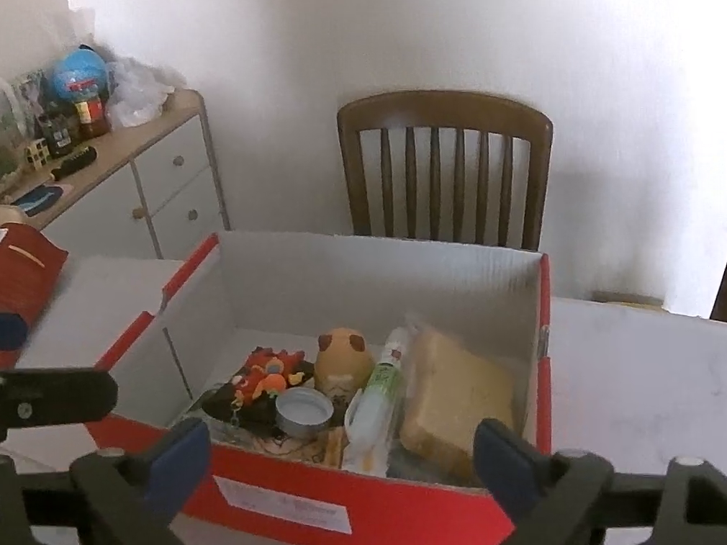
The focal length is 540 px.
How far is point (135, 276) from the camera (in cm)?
61.2
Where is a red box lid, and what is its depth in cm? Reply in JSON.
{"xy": [3, 278], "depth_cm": 54.6}
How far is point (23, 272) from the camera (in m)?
0.57
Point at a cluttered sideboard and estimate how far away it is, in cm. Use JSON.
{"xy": [155, 184], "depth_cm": 102.8}
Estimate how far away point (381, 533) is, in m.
0.27
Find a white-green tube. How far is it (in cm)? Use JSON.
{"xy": [383, 386], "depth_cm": 32.9}
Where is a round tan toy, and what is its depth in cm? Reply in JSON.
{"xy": [345, 361], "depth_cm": 36.2}
